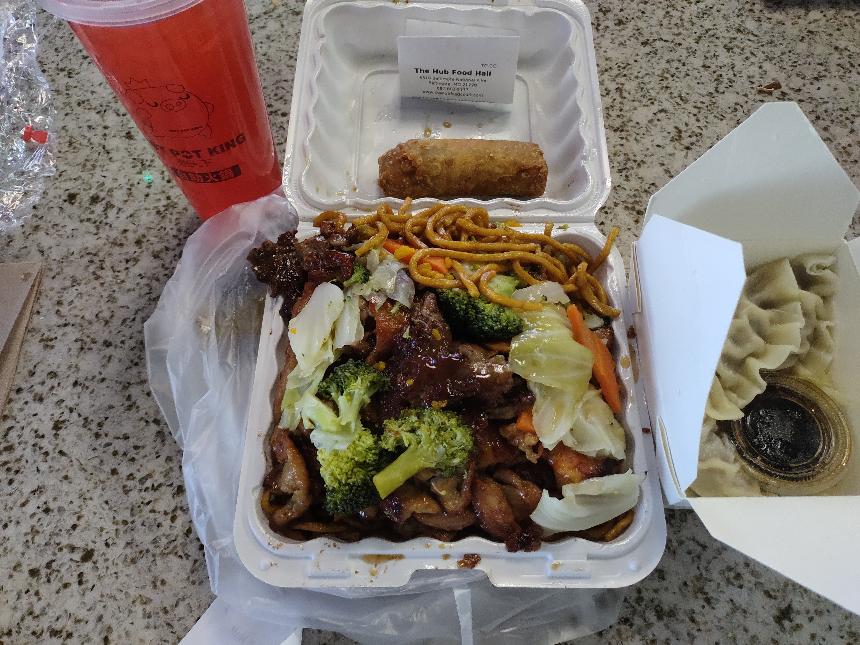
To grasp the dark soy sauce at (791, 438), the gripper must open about 0.06 m.
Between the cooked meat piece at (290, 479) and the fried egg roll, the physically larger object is the fried egg roll.
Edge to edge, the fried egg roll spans 0.04 m.
